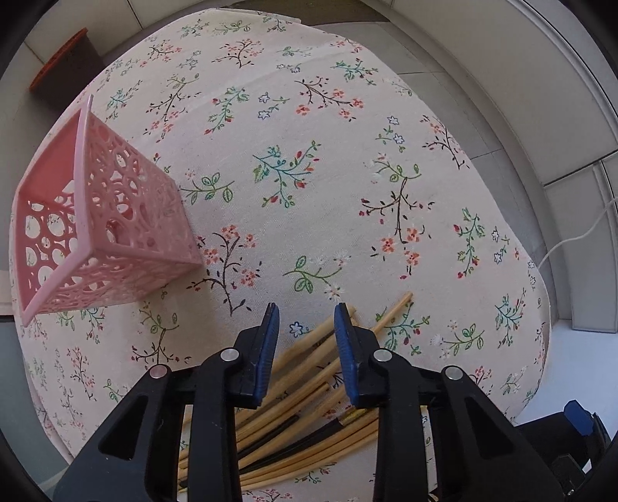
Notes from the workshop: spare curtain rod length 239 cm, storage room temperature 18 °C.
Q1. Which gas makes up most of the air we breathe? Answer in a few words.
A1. Nitrogen gas

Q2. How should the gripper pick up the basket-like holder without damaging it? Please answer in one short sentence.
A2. Grip it gently by one wall near the rim, since the openwork sides may be fragile.

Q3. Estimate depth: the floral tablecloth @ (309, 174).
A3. Looks like 155 millimeters.

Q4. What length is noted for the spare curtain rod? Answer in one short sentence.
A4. The spare curtain rod is noted as 239 cm long.

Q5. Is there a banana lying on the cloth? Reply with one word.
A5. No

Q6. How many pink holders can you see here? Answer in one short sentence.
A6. There is one pink holder.

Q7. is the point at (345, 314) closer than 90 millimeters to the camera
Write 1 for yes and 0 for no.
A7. 0

